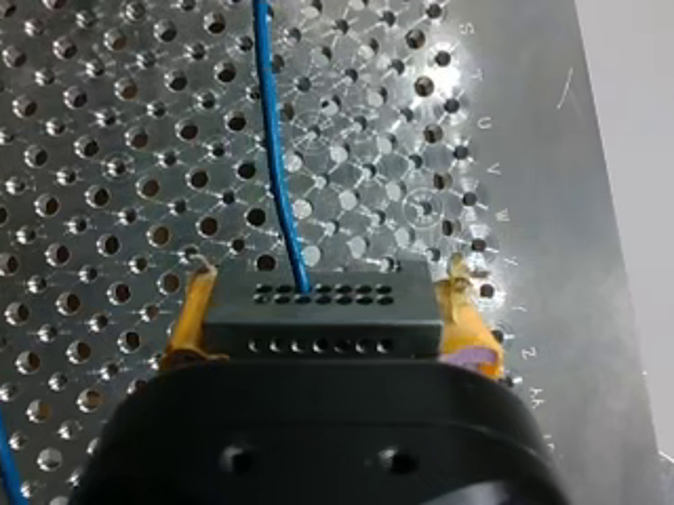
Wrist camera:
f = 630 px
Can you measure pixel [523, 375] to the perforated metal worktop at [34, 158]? ~222 millimeters.
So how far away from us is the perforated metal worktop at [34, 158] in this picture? ~251 millimeters.
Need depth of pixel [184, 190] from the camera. ~256 millimeters.
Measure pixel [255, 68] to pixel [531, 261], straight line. ~142 millimeters.
